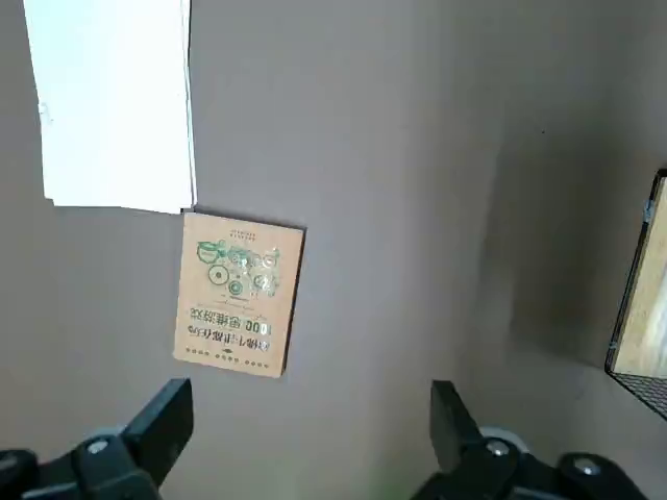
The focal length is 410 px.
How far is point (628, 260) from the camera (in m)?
0.563
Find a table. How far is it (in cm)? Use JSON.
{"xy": [365, 311], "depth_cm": 60.3}
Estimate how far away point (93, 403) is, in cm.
66.1
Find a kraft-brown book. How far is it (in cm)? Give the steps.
Position in the image: (241, 295)
Edges: (179, 286), (294, 303)
Size in pixels = √((294 - 179)² + (303 - 286)²) = 116 px
True size ≈ 17.3 cm
Depth = focal length × true size / size in pixels = 410 × 17.3 / 116 = 61.1 cm
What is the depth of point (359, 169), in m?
0.563
